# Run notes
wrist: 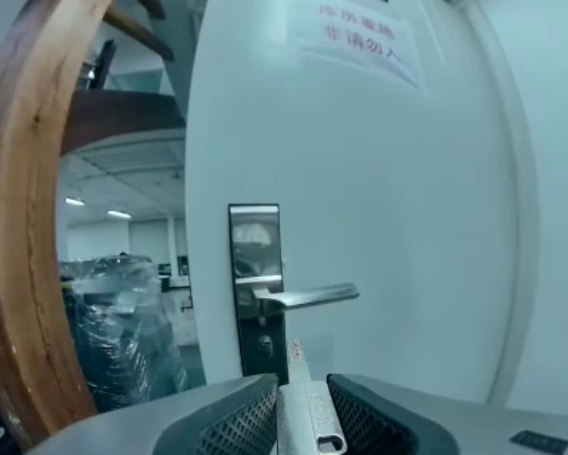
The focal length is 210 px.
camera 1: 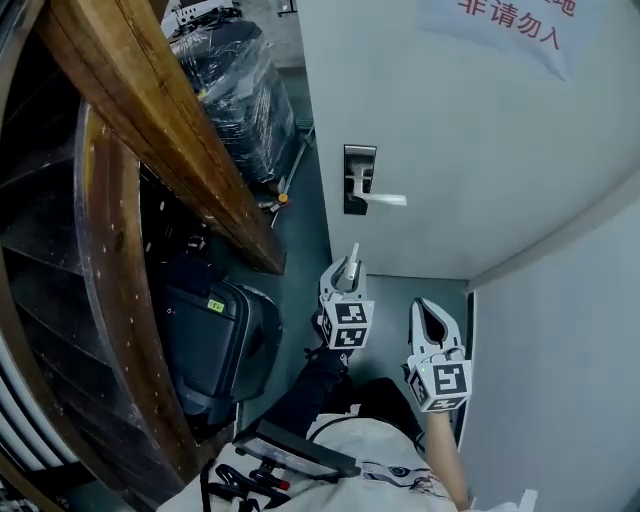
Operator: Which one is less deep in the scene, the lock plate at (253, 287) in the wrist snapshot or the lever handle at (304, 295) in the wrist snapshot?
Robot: The lever handle
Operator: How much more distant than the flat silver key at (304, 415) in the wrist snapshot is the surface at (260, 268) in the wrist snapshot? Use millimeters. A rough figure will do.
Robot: Approx. 214 millimetres
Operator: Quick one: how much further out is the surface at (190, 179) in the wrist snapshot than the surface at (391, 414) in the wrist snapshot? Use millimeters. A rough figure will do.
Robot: Approx. 232 millimetres
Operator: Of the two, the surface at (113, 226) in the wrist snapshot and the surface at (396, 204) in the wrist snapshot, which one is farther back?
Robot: The surface at (113, 226) in the wrist snapshot
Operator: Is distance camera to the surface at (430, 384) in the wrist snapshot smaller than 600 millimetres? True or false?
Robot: True
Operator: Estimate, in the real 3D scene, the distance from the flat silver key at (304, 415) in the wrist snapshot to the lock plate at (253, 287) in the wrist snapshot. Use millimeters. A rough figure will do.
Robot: Approx. 214 millimetres
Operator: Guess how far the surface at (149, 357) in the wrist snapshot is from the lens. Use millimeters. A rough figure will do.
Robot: Approx. 747 millimetres
